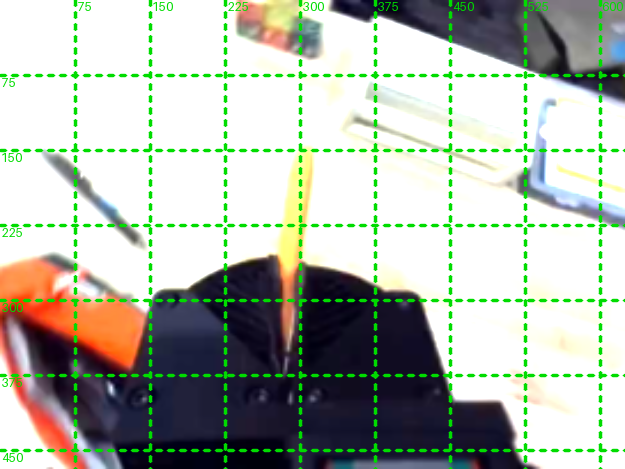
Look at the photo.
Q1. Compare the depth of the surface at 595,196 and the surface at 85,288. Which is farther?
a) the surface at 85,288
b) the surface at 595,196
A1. b)

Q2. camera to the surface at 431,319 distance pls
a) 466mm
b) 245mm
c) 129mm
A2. a)

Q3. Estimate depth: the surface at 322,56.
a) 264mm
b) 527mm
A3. b)

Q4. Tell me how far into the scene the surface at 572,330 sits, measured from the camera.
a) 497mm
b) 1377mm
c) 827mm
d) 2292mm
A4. a)

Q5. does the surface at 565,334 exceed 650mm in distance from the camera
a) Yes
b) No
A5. b)

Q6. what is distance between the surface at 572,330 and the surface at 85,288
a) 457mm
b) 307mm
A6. a)

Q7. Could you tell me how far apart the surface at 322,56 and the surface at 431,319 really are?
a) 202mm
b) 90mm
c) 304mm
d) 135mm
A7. c)

